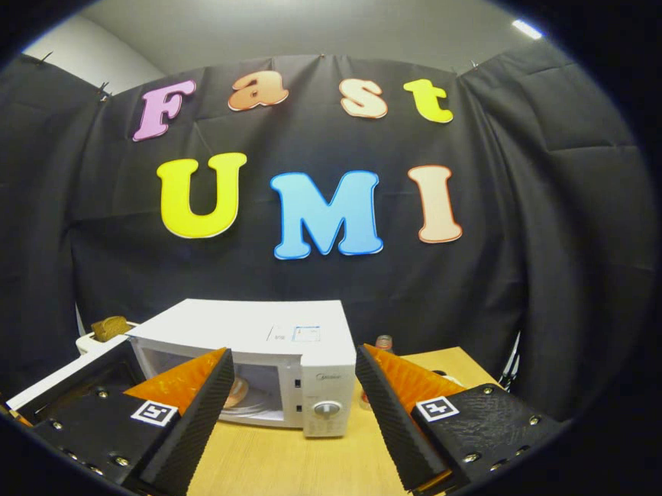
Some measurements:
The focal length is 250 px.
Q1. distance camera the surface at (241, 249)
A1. 28.0 inches

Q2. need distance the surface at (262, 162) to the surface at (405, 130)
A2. 20.9 inches

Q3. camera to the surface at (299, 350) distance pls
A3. 12.6 inches

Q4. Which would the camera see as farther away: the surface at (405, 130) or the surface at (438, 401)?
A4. the surface at (405, 130)

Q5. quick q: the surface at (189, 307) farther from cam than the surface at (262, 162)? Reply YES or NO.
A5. NO

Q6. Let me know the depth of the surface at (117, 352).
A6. 9.6 inches

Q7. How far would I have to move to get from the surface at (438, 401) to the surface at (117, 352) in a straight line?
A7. 17.3 inches

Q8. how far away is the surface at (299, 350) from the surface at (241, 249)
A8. 19.1 inches

